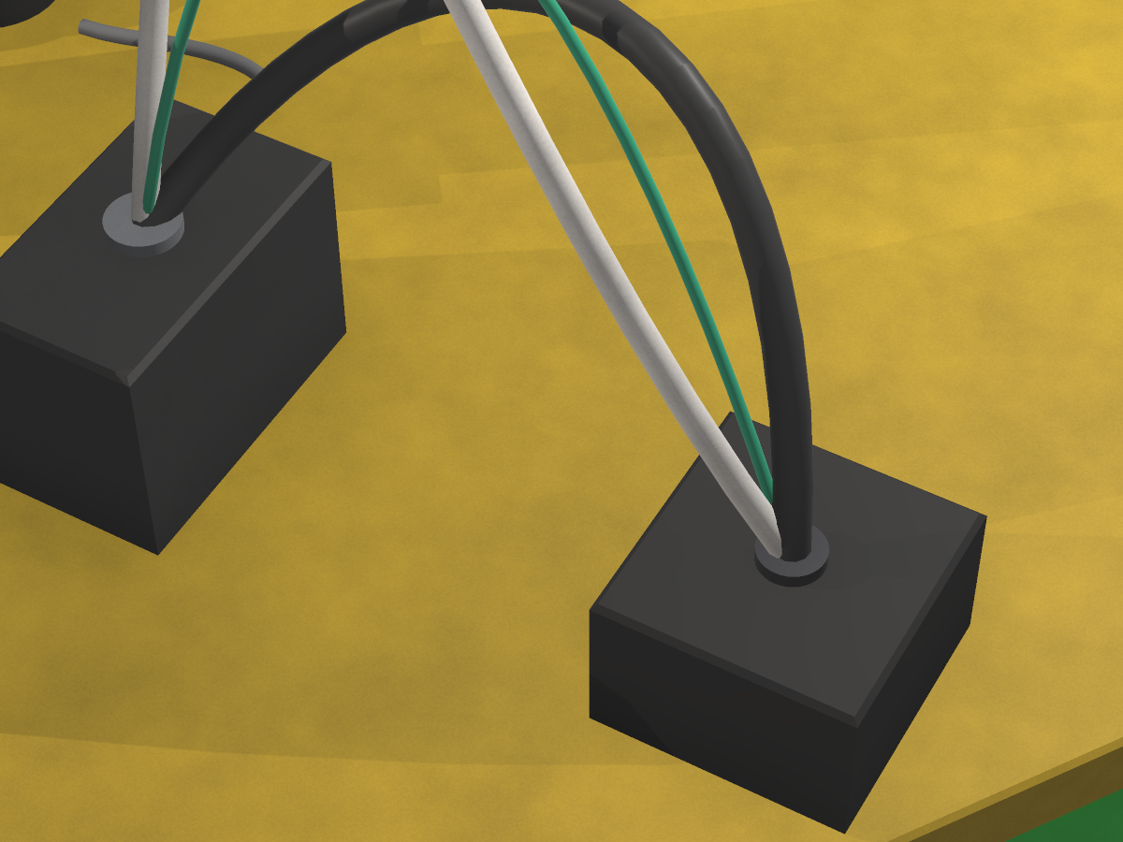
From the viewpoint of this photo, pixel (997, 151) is one hundred twelve centimetres away.
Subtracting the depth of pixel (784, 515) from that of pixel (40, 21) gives twenty-eight centimetres.
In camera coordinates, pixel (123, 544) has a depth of ninety-nine centimetres.
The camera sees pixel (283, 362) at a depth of one hundred two centimetres.
